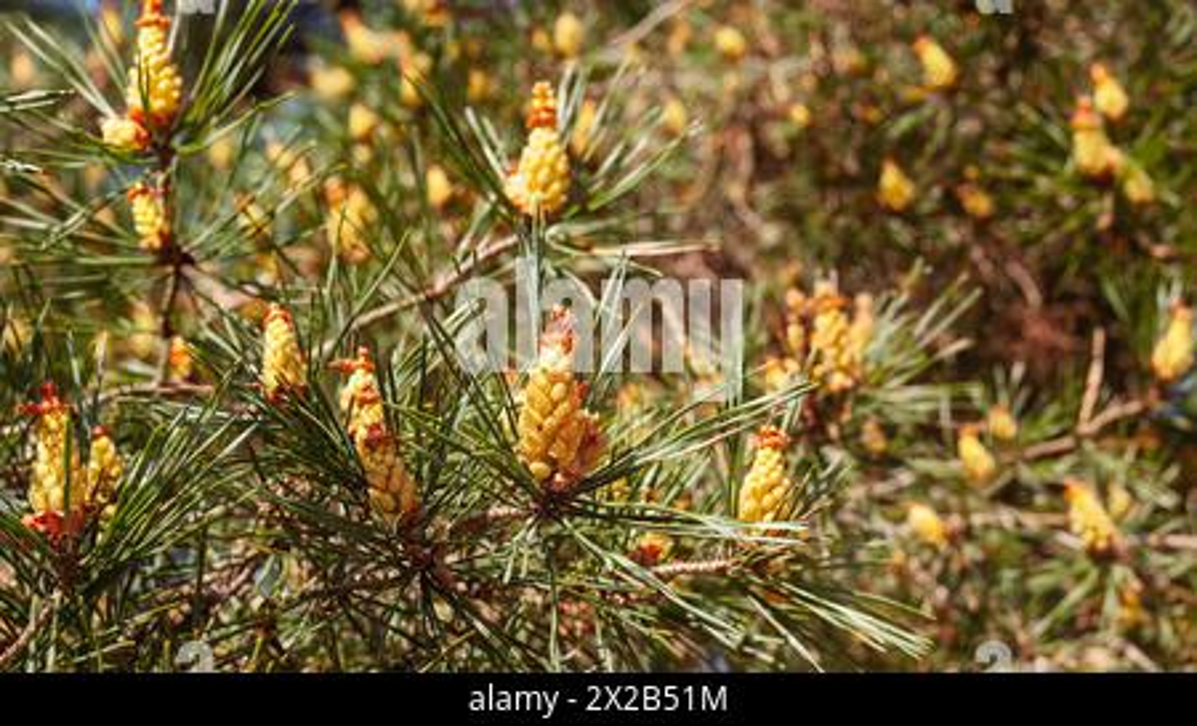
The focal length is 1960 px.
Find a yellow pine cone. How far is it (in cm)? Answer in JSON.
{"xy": [557, 413], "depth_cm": 42.0}
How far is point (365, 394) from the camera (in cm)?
43.0
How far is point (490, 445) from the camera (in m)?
0.425
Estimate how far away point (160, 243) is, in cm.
53.7
